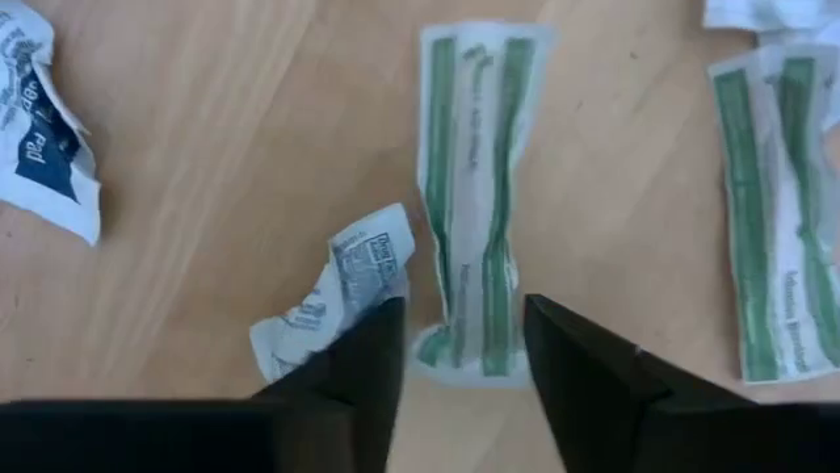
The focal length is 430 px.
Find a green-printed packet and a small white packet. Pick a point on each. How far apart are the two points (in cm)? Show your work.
Green-printed packet: pixel (775, 83), depth ≈ 10.5 cm
Small white packet: pixel (362, 277), depth ≈ 10.7 cm
Offset across the image ≈ 11.4 cm
Depth offset = 10.7 - 10.5 = 0.2 cm
Distance = √(offset across the image² + depth offset²) = √(11.4² + 0.2²) = 11.4 cm
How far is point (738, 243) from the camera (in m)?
0.112
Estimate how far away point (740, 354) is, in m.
0.115
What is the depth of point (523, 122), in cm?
10.6
